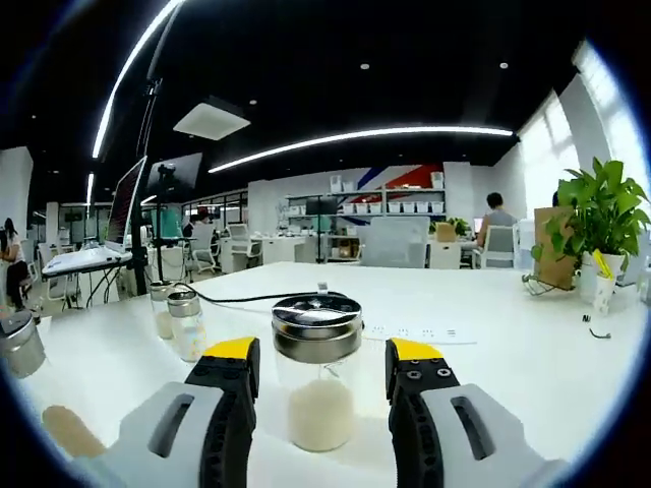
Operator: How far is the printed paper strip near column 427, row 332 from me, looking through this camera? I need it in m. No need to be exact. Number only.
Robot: 0.30
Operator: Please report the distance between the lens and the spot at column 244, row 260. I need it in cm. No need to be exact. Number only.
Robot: 364
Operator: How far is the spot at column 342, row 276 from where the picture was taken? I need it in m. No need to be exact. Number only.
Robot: 0.77
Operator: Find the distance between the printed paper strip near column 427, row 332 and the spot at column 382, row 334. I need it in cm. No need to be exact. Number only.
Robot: 8
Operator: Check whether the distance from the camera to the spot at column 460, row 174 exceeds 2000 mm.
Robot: Yes.
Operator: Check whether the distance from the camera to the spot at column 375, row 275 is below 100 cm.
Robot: Yes.
